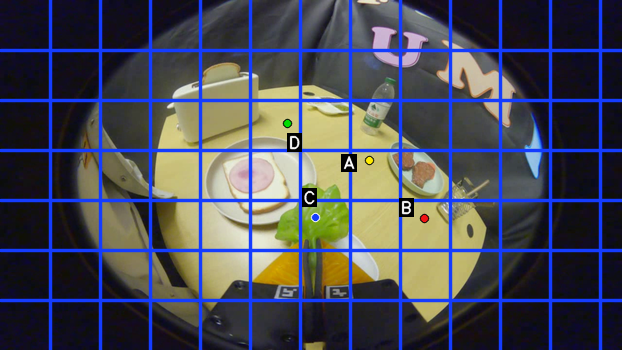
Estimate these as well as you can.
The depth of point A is 394 mm.
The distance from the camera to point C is 151 mm.
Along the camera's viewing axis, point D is 438 mm out.
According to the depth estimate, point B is 302 mm from the camera.
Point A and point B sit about 223 mm from each other.
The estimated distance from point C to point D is 380 mm.
